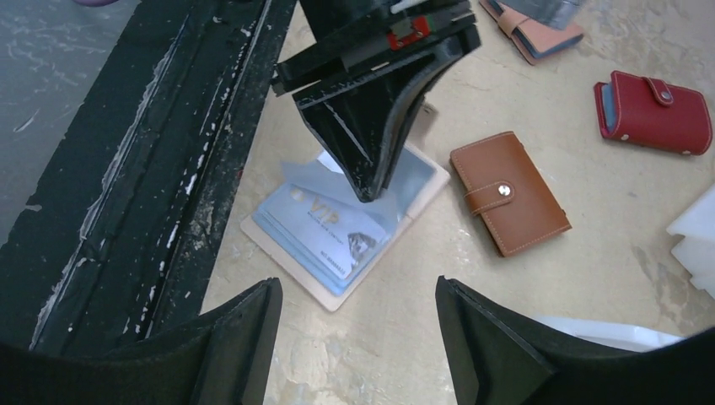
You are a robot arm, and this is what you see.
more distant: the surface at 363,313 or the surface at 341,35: The surface at 363,313.
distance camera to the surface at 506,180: 32.0 cm.
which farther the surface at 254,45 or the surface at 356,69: The surface at 254,45.
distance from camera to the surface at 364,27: 16.3 cm.
